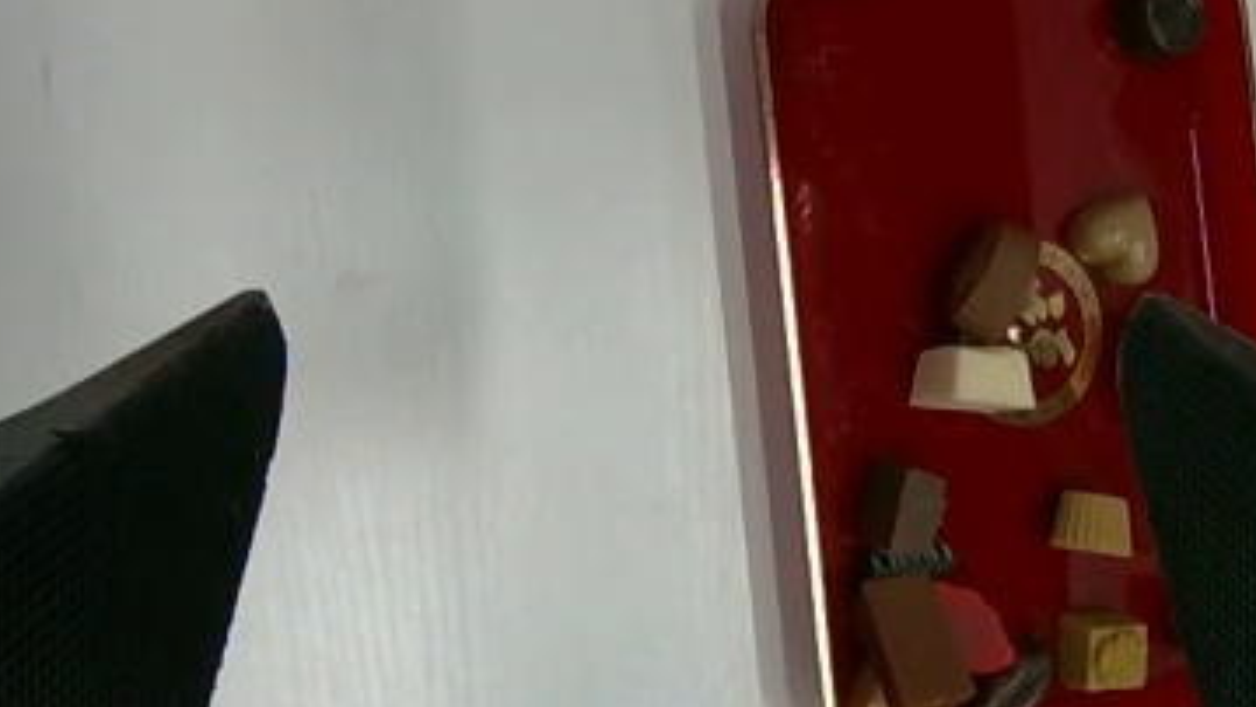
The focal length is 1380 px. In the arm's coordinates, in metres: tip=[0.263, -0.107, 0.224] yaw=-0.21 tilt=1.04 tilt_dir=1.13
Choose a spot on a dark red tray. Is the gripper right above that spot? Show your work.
Dark red tray: pixel (935, 68)
Going straight down, the gripper lands at: (399, 332)
Error right in the picture ≈ 0.151 m
Error up in the picture ≈ 0.076 m
Picture right, in the arm's axes = (cos(yaw), sin(yaw)) = (cos(-0.21), sin(-0.21)) = (0.978, -0.208)
Picture up, in the arm's axes = (-sin(yaw), cos(yaw)) = (0.208, 0.978)
Move = error right · picture right + error up · picture up = 0.151 · (0.978, -0.208) + 0.076 · (0.208, 0.978) = (0.163, 0.043) m
Target = tip + move = (0.263, -0.107) + (0.163, 0.043) = (0.426, -0.064) m
Length of the move = √(0.163² + 0.043²) = 0.169 m
Lined up (within 0.02 m)? 0.169 ≥ 0.02, so no
